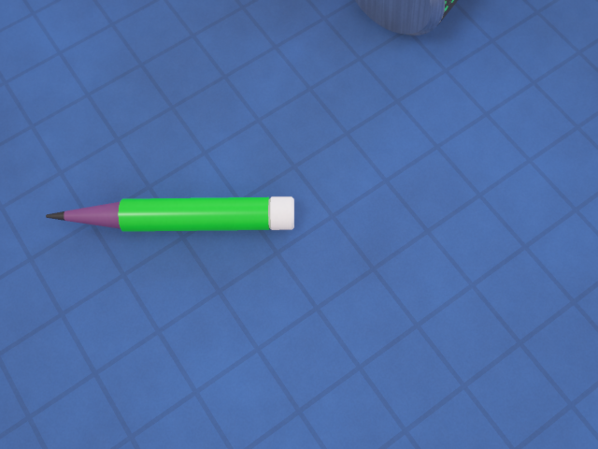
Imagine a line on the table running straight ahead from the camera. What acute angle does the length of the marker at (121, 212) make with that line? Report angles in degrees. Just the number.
88

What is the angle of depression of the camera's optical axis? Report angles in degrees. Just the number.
69

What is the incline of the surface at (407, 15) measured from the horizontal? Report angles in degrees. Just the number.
90

